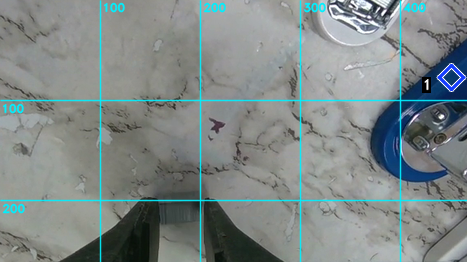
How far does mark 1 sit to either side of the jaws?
9.6cm right
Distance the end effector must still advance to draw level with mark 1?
1.9cm
